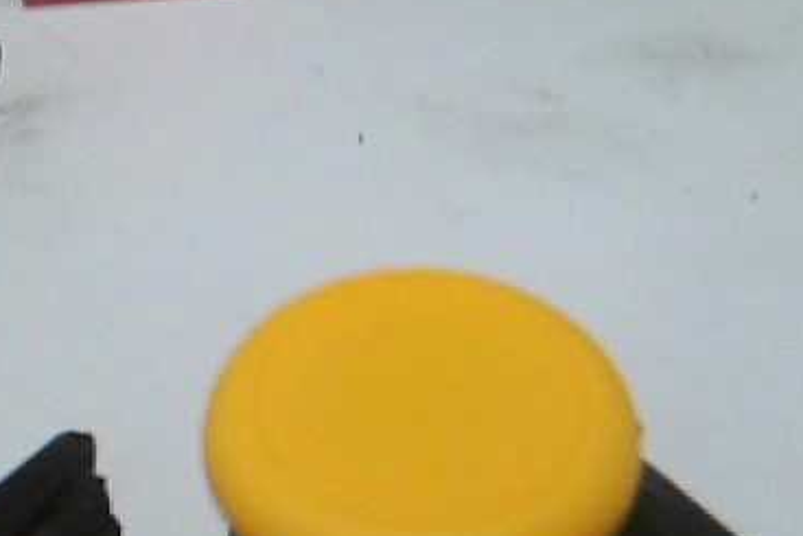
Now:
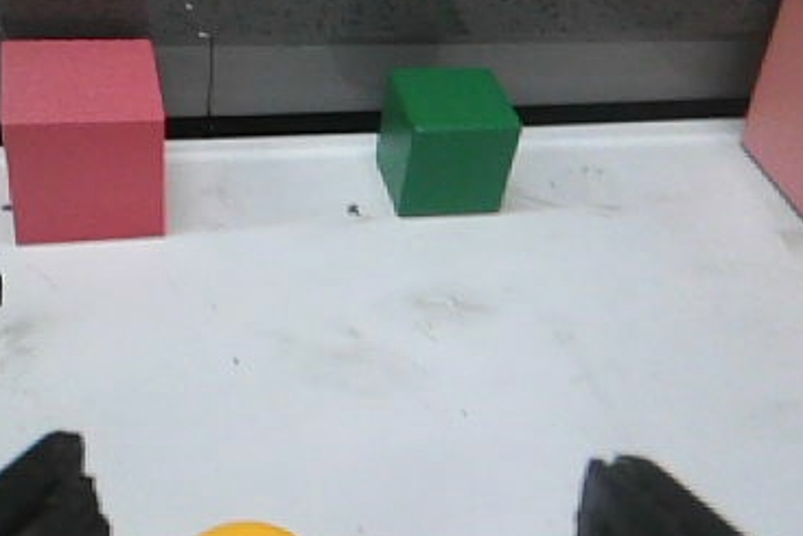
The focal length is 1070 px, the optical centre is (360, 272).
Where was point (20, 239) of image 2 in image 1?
[29, 0]
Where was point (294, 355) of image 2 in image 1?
[454, 127]
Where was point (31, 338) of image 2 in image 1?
[39, 118]
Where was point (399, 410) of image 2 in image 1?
[639, 195]
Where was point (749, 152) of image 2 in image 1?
out of view
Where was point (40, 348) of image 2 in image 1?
[53, 132]
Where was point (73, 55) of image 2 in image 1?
out of view
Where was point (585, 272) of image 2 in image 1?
out of view
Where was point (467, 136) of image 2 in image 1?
out of view
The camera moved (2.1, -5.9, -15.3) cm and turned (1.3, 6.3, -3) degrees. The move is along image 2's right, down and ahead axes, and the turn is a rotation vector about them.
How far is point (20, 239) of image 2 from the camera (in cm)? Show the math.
In image 1: (29, 0)
Lens distortion: small
Without the rotation = (29, 0) rotated by (-1.3, -6.3, 3) degrees = (-88, -5)
Shift in y = -5 - 239 = -244 px
Pixels from centre = -5 - 272 = -277 px
Depth = (focal length × move down - pixels from centre × move ahead) / shift = (1070 × (-5.9) - (-277) × (-15.3)) / (-244) = (-6313 - 4238.1) / (-244) = -10551.1 / (-244) = 43.2 cm
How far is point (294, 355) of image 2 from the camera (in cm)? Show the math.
In image 1: (454, 127)
Lens distortion: small
Without the rotation = (454, 127) rotated by (-1.3, -6.3, 3) degrees = (343, 154)
Shift in y = 154 - 355 = -201 px
Pixels from centre = 154 - 272 = -118 px
Depth = (focal length × move down - pixels from centre × move ahead) / shift = (1070 × (-5.9) - (-118) × (-15.3)) / (-201) = (-6313 - 1805.4) / (-201) = -8118.4 / (-201) = 40.4 cm
